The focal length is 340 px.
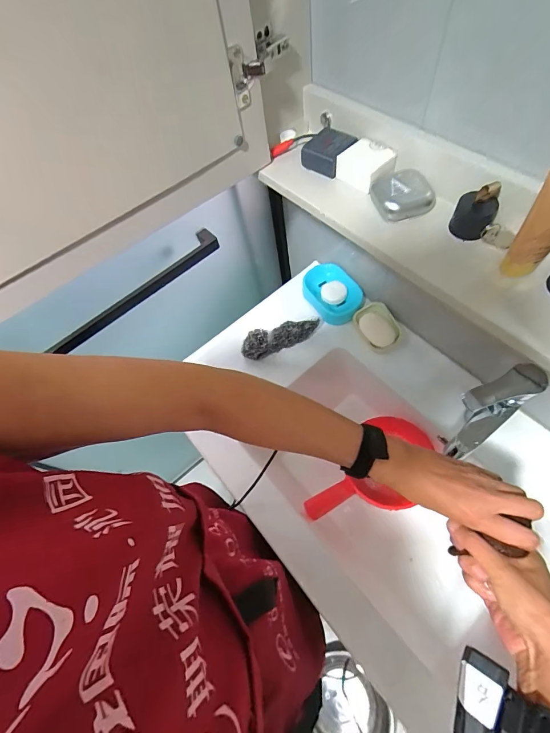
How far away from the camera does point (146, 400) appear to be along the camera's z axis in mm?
300

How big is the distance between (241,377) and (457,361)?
0.487 meters

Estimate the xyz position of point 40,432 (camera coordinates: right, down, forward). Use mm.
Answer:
(-158, 44, 232)

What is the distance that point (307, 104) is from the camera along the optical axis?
21.54 inches

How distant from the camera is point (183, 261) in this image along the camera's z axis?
691 millimetres

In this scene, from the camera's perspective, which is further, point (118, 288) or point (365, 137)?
point (118, 288)

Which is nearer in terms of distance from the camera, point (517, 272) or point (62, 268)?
point (517, 272)

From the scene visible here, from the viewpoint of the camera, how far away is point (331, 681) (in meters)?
1.140

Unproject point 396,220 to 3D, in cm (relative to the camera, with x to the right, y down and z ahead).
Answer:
(16.2, -19.5, 45.8)

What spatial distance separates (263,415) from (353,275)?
56.8 cm

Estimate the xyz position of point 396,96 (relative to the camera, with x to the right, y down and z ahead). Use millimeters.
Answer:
(262, -582, 740)

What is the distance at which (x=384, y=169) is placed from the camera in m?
0.474

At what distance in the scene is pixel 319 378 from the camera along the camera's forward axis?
2.509 ft

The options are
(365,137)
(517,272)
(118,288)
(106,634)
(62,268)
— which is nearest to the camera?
(106,634)

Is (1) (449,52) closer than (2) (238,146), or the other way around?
(1) (449,52)

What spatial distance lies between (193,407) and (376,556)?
1.737 feet

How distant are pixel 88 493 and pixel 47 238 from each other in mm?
343

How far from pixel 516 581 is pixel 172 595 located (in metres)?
0.314

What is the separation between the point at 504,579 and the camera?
1.085ft

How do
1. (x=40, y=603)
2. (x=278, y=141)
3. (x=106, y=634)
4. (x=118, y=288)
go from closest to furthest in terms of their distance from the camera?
(x=40, y=603)
(x=106, y=634)
(x=278, y=141)
(x=118, y=288)

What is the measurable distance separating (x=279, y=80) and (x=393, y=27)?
1.187ft

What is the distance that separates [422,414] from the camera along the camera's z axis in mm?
704

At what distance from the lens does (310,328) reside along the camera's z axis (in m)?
0.742
